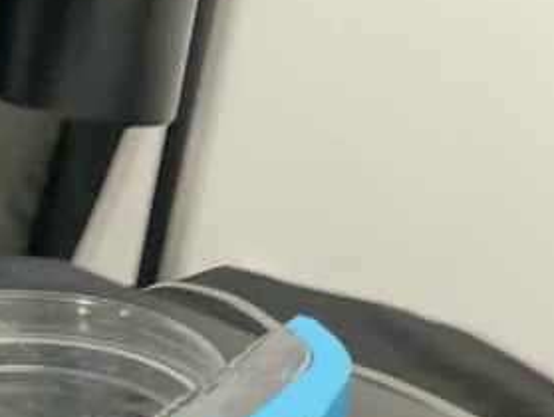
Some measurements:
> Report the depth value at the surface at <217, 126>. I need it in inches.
around 37.3 in
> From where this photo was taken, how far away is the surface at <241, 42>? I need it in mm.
around 924 mm
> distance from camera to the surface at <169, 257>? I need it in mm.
around 966 mm
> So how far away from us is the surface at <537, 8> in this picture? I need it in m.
around 0.805 m
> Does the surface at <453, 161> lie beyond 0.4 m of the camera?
yes
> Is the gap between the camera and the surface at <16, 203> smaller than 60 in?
yes
